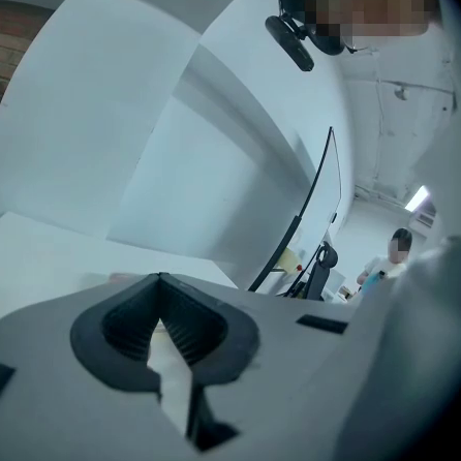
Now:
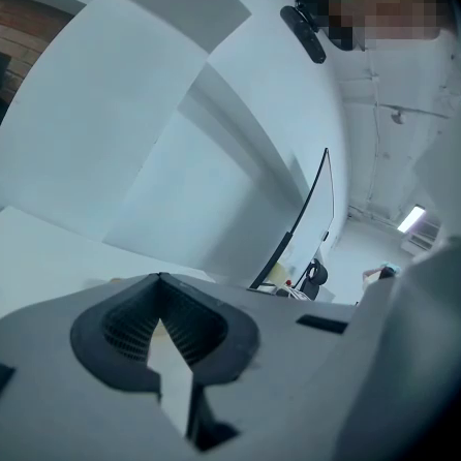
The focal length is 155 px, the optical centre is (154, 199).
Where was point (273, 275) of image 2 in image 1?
[283, 260]
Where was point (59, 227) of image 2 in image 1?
[60, 228]
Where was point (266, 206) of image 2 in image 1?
[272, 190]
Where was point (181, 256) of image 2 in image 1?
[188, 246]
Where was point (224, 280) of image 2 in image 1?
[232, 268]
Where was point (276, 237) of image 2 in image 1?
[284, 221]
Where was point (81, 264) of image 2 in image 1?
[83, 263]
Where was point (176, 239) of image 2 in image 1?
[181, 229]
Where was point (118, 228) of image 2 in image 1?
[121, 223]
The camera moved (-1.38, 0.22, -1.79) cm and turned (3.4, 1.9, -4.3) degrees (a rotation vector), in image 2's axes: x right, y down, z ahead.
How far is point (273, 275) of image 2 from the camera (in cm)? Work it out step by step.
Match in image 1: (283, 260)
Lens distortion: too large to triangulate
Depth ≈ 65.8 cm
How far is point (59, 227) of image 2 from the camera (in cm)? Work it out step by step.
Match in image 1: (60, 228)
Lens distortion: too large to triangulate
Depth ≈ 40.4 cm
